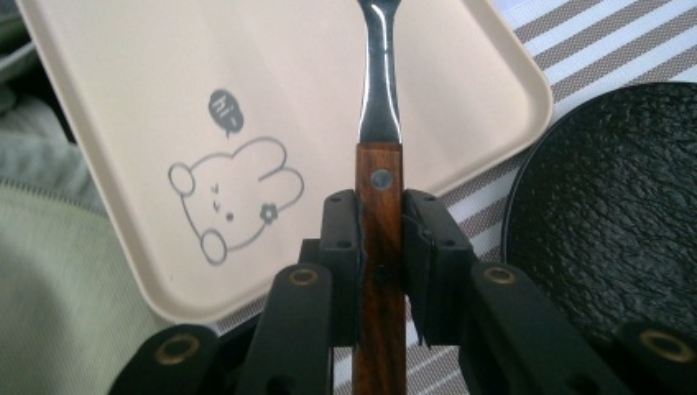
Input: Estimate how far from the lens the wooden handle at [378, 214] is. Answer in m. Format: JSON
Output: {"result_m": 0.087}
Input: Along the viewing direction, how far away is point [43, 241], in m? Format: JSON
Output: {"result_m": 0.218}
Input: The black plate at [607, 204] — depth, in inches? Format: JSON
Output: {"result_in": 8.0}
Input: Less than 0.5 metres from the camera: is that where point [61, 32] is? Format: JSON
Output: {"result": true}
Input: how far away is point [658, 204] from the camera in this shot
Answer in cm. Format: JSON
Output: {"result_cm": 20.5}
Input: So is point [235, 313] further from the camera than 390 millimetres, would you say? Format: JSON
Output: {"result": false}
